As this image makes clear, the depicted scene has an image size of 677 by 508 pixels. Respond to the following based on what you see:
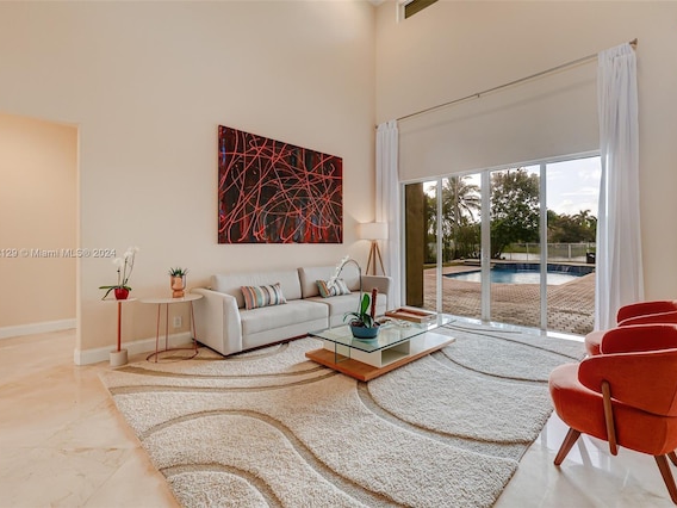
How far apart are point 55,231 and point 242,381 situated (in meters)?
3.79

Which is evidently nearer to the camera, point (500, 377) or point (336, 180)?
point (500, 377)

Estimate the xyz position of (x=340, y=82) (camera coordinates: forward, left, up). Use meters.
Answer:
(5.87, -0.04, 3.01)

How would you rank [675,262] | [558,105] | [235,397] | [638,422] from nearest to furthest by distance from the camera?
[638,422] → [235,397] → [675,262] → [558,105]

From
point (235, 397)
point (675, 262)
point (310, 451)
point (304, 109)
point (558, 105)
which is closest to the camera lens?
point (310, 451)

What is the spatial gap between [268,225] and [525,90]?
4.11 metres

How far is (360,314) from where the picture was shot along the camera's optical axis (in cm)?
312

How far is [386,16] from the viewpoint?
21.0ft

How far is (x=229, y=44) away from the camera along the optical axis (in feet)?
14.6

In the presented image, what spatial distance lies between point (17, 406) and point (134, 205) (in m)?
2.05

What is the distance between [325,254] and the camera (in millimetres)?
5657

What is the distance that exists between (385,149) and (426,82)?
128 centimetres

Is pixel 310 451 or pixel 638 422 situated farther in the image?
pixel 310 451

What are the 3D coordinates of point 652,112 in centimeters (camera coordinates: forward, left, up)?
(370, -355, 160)

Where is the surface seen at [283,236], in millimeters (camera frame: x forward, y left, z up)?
(5032, 826, 259)

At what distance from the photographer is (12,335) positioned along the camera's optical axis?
431 centimetres

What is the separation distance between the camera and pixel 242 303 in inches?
162

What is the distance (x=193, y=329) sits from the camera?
3.95 meters

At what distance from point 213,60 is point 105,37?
117 centimetres

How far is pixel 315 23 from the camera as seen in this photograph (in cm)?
551

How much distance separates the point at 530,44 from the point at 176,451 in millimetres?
6044

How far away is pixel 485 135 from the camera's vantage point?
5036 mm

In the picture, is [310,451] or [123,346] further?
[123,346]
